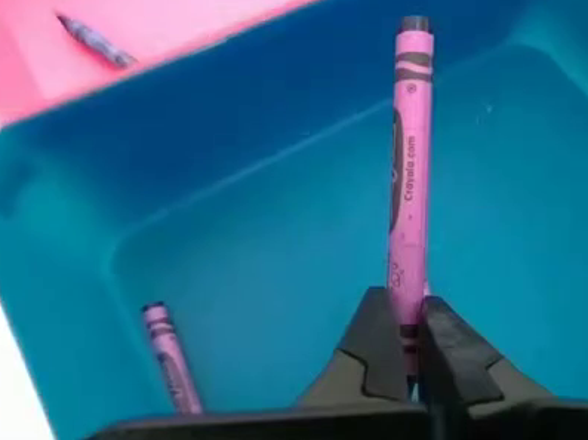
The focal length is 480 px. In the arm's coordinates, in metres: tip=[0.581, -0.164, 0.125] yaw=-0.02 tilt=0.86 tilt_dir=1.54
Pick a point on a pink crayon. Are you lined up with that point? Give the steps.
Pink crayon: pixel (412, 178)
Going straight down, the gripper lands at: (409, 319)
Error right in the picture ~ 0.000 m
Error up in the picture ~ 0.022 m
Picture right, in the arm's axes = (cos(yaw), sin(yaw)) = (cos(-0.02), sin(-0.02)) = (1.000, -0.020)
Picture up, in the arm's axes = (-sin(yaw), cos(yaw)) = (0.020, 1.000)
Move = error right * picture right + error up * picture up = 0.000 * (1.000, -0.020) + 0.022 * (0.020, 1.000) = (0.000, 0.022) m
Goal = tip + move = (0.581, -0.164) + (0.000, 0.022) = (0.581, -0.142) m
Length of the move = sqrt(0.000**2 + 0.022**2) = 0.022 m
Lined up (within 0.02 m)? 0.022 >= 0.02, so no
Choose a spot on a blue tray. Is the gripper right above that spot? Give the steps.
Blue tray: pixel (62, 267)
Going straight down, the gripper lands at: (409, 319)
Error right in the picture ~ -0.111 m
Error up in the picture ~ 0.032 m
Picture right, in the arm's axes = (cos(yaw), sin(yaw)) = (cos(-0.02), sin(-0.02)) = (1.000, -0.020)
Picture up, in the arm's axes = (-sin(yaw), cos(yaw)) = (0.020, 1.000)
Move = error right * picture right + error up * picture up = -0.111 * (1.000, -0.020) + 0.032 * (0.020, 1.000) = (-0.110, 0.034) m
Goal = tip + move = (0.581, -0.164) + (-0.110, 0.034) = (0.471, -0.130) m
Length of the move = sqrt((-0.110)**2 + 0.034**2) = 0.115 m
Lined up (within 0.02 m)? 0.115 >= 0.02, so no
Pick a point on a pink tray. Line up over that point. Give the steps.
Pink tray: pixel (181, 30)
Going straight down, the gripper lands at: (409, 319)
Error right in the picture ~ -0.099 m
Error up in the picture ~ 0.164 m
Picture right, in the arm's axes = (cos(yaw), sin(yaw)) = (cos(-0.02), sin(-0.02)) = (1.000, -0.020)
Picture up, in the arm's axes = (-sin(yaw), cos(yaw)) = (0.020, 1.000)
Move = error right * picture right + error up * picture up = -0.099 * (1.000, -0.020) + 0.164 * (0.020, 1.000) = (-0.096, 0.166) m
Goal = tip + move = (0.581, -0.164) + (-0.096, 0.166) = (0.485, 0.002) m
Length of the move = sqrt((-0.096)**2 + 0.166**2) = 0.192 m
Lined up before moving (within 0.02 m)? 0.192 >= 0.02, so no
